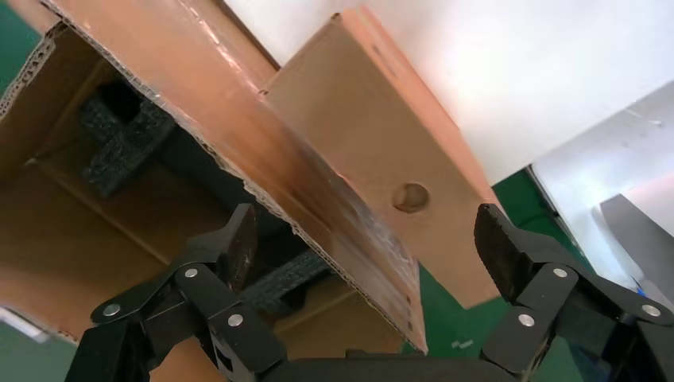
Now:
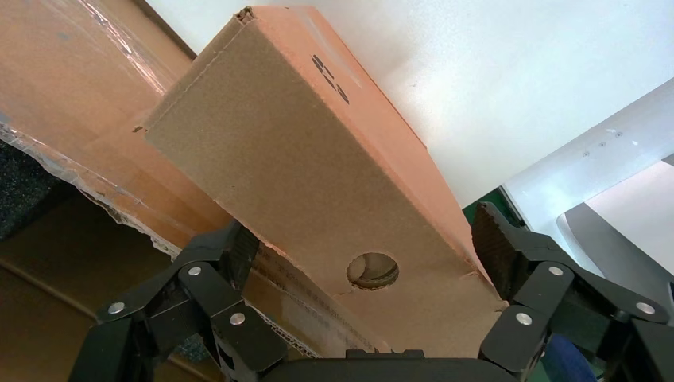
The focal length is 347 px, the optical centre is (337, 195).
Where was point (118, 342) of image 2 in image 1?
on the gripper
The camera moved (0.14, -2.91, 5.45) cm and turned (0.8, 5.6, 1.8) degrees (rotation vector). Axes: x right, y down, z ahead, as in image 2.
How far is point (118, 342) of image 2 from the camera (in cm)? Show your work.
Same point in image 1: it moves with the camera, so can't triangulate
Depth by eye ~ 8.2 cm
